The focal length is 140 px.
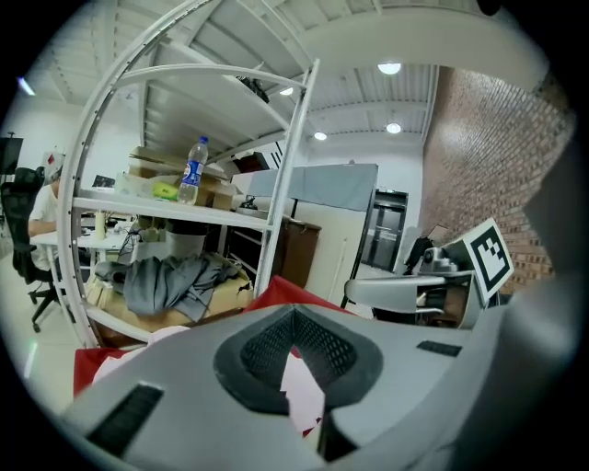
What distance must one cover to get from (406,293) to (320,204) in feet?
5.202

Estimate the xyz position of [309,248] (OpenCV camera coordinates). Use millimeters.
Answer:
(153, 168, 1381)

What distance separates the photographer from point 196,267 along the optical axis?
15.25 inches

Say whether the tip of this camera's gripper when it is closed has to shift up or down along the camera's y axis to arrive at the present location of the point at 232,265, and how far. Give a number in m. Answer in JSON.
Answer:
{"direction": "down", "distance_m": 0.086}

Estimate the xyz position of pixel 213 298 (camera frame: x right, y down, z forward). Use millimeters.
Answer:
(-279, 228, 409)

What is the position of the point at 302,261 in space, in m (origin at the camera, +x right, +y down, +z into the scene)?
(0.077, 0.291, 1.342)

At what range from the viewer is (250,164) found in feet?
12.276

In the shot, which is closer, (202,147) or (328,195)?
(202,147)

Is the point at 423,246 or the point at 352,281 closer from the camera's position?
the point at 352,281

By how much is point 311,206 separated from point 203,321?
1.559 m

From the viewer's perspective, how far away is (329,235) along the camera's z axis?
1.528 m

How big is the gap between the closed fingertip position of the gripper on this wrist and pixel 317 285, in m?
1.544

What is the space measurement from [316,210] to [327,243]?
42.7 centimetres

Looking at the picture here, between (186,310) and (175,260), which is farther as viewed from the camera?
(175,260)

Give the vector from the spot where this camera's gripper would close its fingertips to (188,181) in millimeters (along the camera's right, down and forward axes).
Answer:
(-343, -213, 250)

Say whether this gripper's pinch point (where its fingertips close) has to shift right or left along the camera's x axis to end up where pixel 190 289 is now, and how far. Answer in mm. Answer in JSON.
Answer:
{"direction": "left", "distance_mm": 324}

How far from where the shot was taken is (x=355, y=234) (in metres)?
1.382

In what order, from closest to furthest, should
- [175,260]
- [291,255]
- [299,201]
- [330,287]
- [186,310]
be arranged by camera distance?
[186,310], [175,260], [291,255], [330,287], [299,201]

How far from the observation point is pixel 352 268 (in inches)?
54.24

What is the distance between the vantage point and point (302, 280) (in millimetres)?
1466

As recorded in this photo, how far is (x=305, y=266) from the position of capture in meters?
1.420

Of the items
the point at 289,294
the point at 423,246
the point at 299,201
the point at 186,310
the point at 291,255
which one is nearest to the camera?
the point at 186,310

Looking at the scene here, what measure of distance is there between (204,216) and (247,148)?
609 mm

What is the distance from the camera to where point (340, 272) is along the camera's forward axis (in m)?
1.423

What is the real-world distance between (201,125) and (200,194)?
393 millimetres

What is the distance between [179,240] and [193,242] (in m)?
0.084

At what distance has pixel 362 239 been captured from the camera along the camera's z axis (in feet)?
4.411
